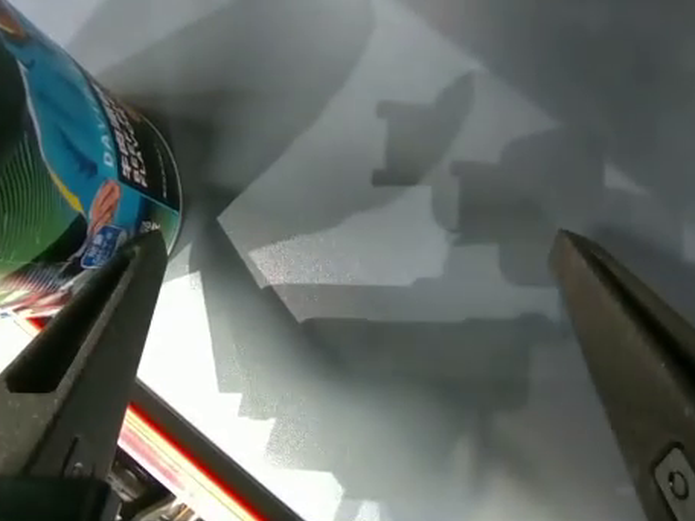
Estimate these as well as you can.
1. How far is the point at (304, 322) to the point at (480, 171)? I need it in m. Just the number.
0.069
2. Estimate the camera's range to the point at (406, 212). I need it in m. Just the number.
0.148
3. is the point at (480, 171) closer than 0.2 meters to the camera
yes
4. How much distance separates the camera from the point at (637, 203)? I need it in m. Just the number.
0.151
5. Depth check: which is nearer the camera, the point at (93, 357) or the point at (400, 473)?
point at (93, 357)
